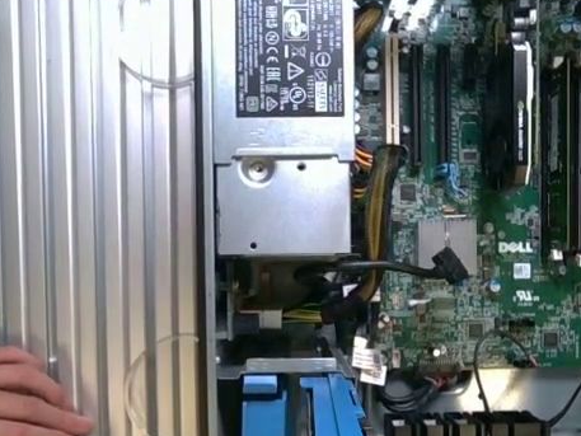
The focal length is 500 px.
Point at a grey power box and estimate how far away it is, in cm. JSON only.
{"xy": [282, 50], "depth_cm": 23.1}
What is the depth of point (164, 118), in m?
0.404
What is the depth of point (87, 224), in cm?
40.8
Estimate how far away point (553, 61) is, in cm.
36.5
